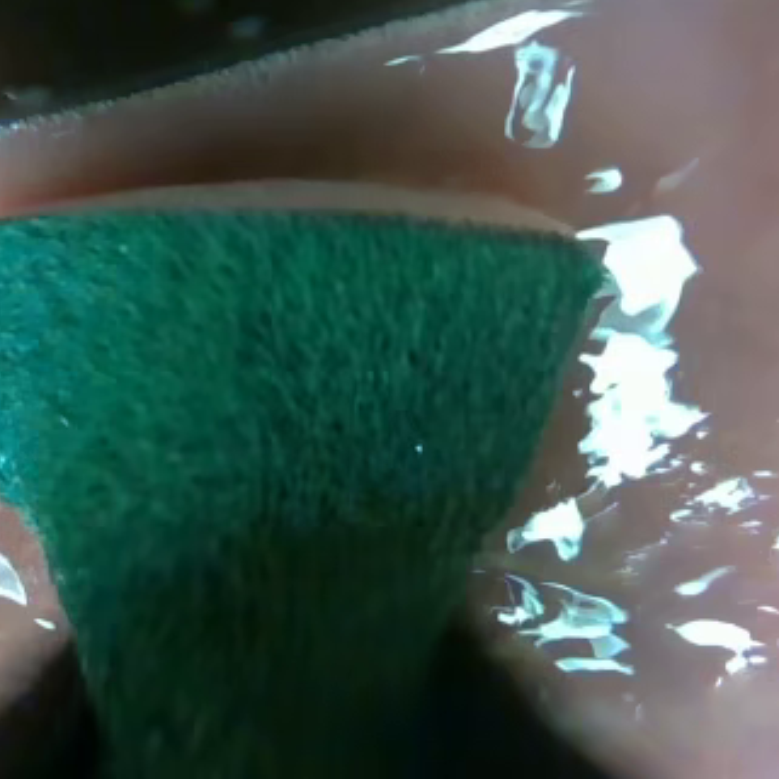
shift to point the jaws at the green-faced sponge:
left 0.0 in, then up 1.7 in
